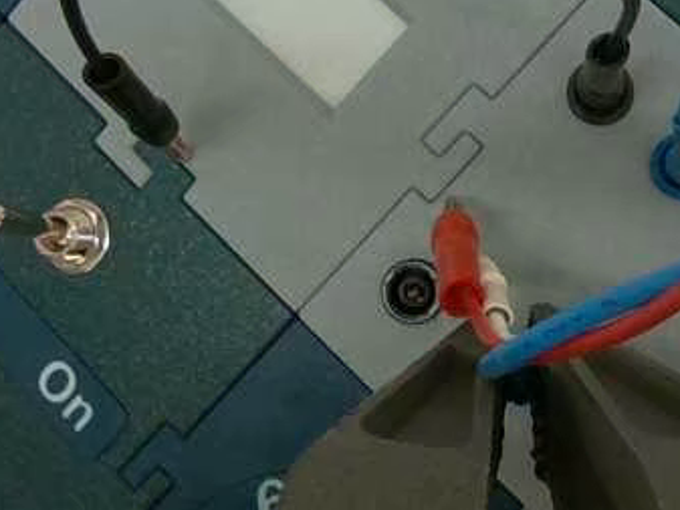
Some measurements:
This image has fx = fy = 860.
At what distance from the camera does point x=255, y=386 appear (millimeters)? 190
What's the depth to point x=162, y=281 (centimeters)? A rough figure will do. 20
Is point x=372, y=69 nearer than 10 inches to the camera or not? Yes.
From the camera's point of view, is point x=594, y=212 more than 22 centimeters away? No.
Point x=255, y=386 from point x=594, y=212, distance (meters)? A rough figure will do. 0.08
